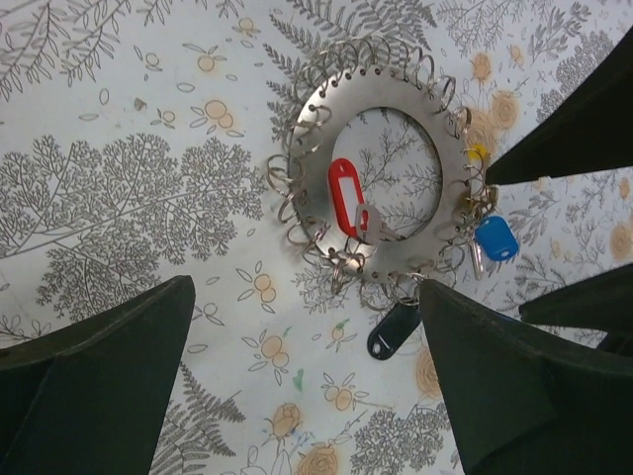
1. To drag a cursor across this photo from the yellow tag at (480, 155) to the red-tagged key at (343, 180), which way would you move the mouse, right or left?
Left
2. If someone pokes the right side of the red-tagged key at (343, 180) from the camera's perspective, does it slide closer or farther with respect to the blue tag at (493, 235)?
Farther
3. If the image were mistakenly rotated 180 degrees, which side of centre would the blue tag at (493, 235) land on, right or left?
Left
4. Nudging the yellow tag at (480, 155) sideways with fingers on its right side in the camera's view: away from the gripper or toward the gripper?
Toward the gripper
